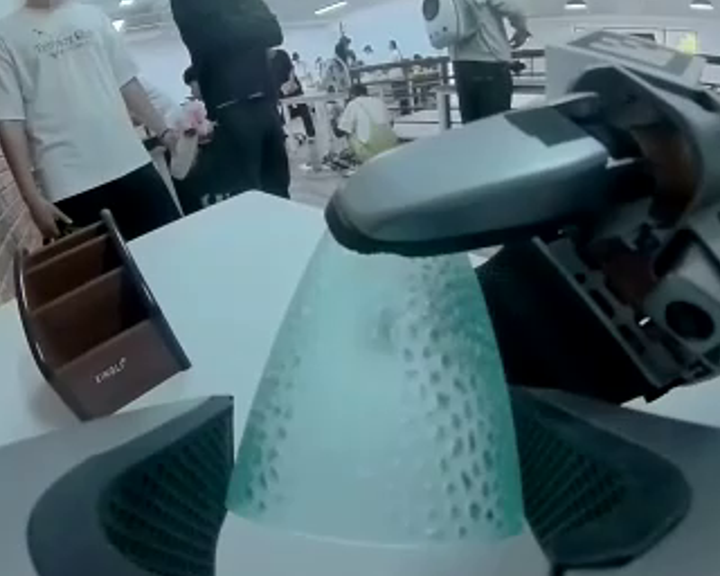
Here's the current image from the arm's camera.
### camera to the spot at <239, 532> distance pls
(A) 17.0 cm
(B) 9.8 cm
A

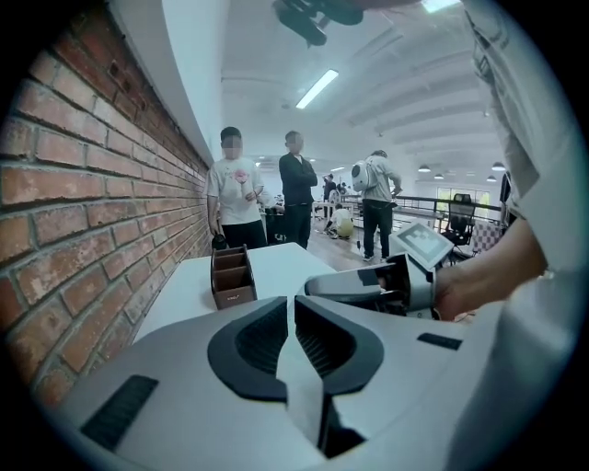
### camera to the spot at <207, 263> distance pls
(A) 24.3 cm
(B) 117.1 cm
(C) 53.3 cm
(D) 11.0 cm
C

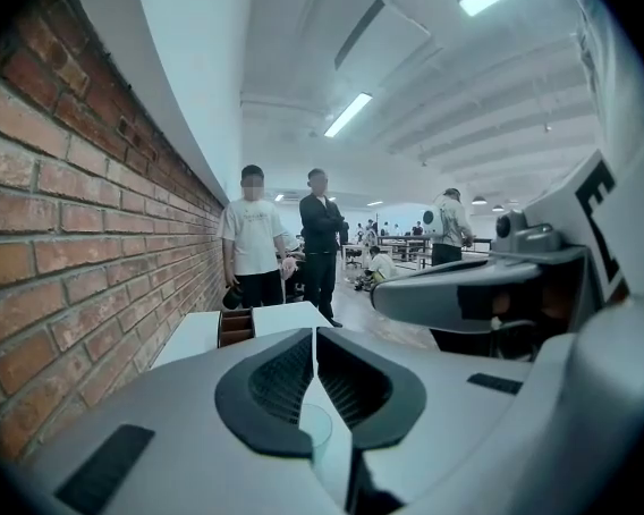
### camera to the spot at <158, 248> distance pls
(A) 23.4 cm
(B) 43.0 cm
B

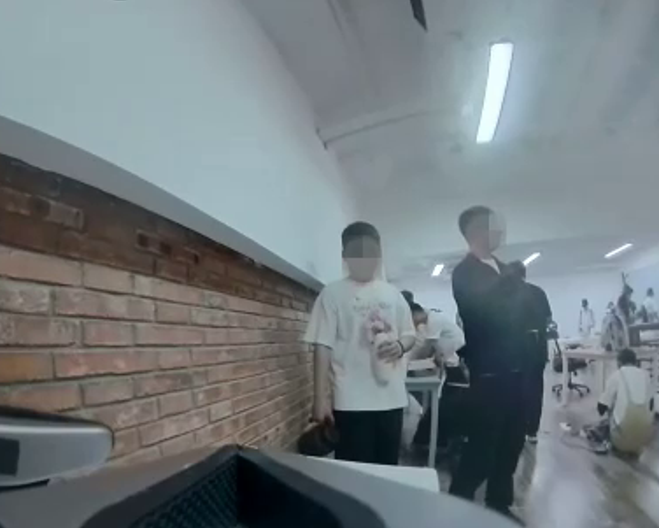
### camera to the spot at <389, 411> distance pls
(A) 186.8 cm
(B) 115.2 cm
B

